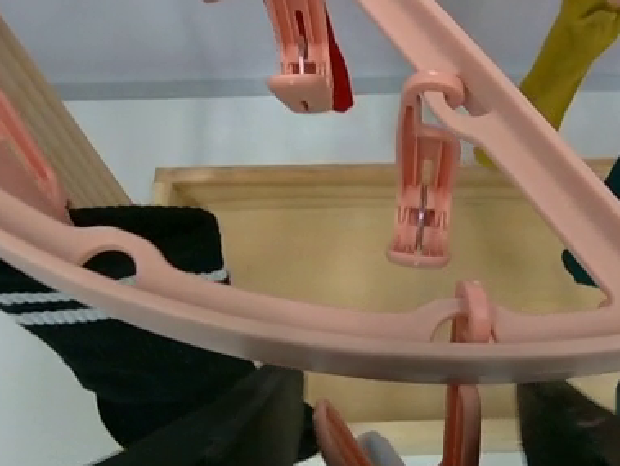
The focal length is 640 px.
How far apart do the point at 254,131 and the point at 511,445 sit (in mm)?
381

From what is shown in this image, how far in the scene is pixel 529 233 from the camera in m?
0.55

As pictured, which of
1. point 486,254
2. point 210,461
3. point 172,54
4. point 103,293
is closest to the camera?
point 210,461

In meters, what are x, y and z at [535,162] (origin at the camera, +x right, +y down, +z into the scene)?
(0.045, -0.014, 0.123)

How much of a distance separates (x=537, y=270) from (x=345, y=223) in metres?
0.17

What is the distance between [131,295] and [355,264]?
452 mm

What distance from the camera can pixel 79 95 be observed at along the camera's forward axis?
0.69m

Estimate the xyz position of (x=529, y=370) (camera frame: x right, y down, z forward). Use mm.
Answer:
(38, 24, 105)

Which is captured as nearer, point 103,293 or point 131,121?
point 103,293

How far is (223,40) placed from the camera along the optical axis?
645mm

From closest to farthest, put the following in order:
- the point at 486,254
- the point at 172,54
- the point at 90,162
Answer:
1. the point at 90,162
2. the point at 486,254
3. the point at 172,54

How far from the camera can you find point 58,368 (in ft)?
1.81

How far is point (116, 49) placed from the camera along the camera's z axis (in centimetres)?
66.6

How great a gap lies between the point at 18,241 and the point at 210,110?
0.56m

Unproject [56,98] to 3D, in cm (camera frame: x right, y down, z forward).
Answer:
(-12.2, -6.4, 33.5)

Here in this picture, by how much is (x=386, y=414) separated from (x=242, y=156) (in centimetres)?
28.5

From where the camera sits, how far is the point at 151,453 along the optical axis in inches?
3.61

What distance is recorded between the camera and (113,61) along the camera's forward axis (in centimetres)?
68.0

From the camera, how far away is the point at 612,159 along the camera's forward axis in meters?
0.52

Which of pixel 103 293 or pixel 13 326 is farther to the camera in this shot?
pixel 13 326

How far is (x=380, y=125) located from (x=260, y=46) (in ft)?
0.45

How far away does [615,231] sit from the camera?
0.12 metres

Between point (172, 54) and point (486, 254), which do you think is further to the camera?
point (172, 54)
